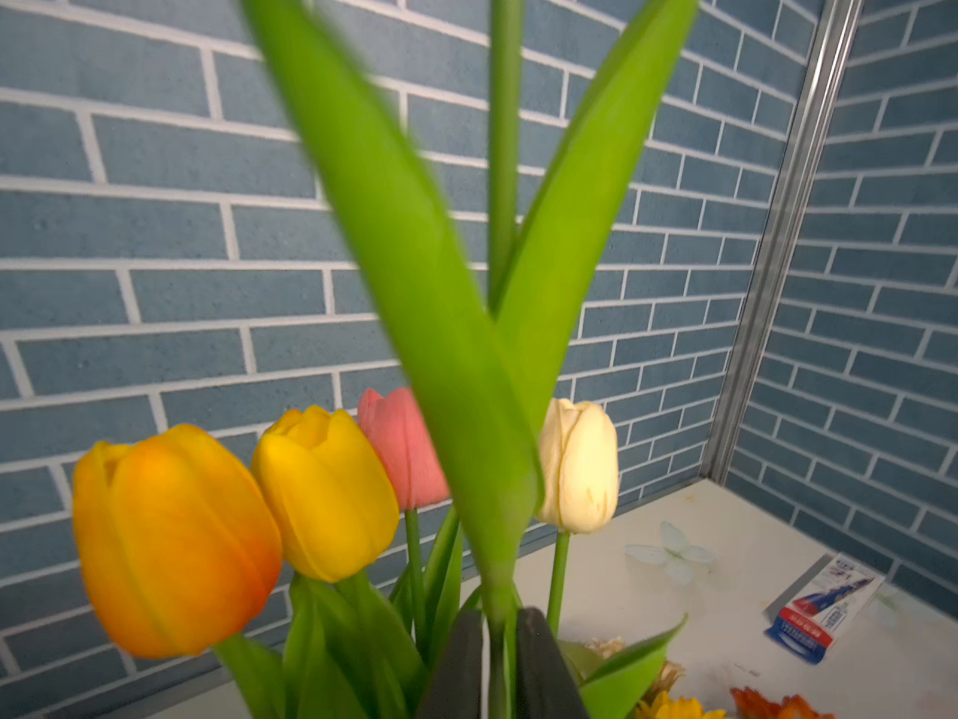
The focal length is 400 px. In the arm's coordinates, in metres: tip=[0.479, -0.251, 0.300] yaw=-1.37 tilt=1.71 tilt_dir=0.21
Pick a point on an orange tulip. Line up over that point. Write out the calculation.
Orange tulip: pixel (176, 532)
Where the gripper would land: (498, 610)
Error right in the image ≈ -0.067 m
Error up in the image ≈ -0.005 m (measured parallel to the ground, though from here the point appears above the landing spot)
Image right, in the arm's axes = (cos(yaw), sin(yaw)) = (cos(-1.37), sin(-1.37)) = (0.199, -0.980)
Image up, in the arm's axes = (-sin(yaw), cos(yaw)) = (0.980, 0.199)
Move = error right · image right + error up · image up = -0.067 · (0.199, -0.980) + (-0.005) · (0.980, 0.199) = (-0.018, 0.065) m
New position = tip + move = (0.479, -0.251) + (-0.018, 0.065) = (0.461, -0.186) m
Length of the move = √((-0.018)² + 0.065²) = 0.067 m
Lined up already (within 0.02 m)? 0.067 ≥ 0.02, so no
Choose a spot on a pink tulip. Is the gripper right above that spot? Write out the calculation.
Pink tulip: pixel (392, 423)
Where the gripper would land: (498, 610)
Error right in the image ≈ -0.036 m
Error up in the image ≈ 0.047 m
Image right, in the arm's axes = (cos(yaw), sin(yaw)) = (cos(-1.37), sin(-1.37)) = (0.199, -0.980)
Image up, in the arm's axes = (-sin(yaw), cos(yaw)) = (0.980, 0.199)
Move = error right · image right + error up · image up = -0.036 · (0.199, -0.980) + 0.047 · (0.980, 0.199) = (0.039, 0.045) m
New position = tip + move = (0.479, -0.251) + (0.039, 0.045) = (0.518, -0.206) m
Length of the move = √(0.039² + 0.045²) = 0.060 m
Lined up (within 0.02 m)? 0.060 ≥ 0.02, so no
